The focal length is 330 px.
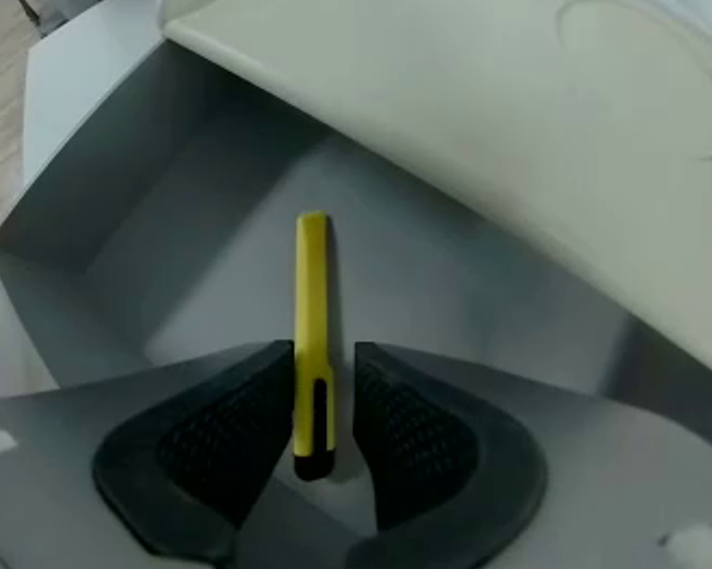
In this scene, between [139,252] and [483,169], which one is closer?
[483,169]

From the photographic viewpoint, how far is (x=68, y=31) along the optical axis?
0.17 meters

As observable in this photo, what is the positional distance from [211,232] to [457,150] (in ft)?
0.36

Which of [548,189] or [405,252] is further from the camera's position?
[405,252]

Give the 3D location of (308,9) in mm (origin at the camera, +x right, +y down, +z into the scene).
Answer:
(-15, -93, 85)

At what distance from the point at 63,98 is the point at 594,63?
322 mm

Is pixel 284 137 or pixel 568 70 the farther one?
pixel 284 137

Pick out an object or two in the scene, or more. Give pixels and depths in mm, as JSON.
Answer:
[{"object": "raised cream lid", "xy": [537, 104], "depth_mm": 79}, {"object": "open grey box", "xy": [137, 191], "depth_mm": 132}]

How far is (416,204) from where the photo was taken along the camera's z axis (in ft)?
0.45

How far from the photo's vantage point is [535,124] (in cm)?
7.8

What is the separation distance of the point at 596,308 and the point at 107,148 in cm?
21.8

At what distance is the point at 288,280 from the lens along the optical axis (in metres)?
0.14

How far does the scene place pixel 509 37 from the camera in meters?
0.08

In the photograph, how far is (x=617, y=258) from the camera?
0.07m

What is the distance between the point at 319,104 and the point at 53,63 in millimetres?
296

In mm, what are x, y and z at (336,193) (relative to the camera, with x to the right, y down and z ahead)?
(-8, -39, 138)

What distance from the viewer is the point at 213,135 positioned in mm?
141

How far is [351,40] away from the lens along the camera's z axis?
83mm
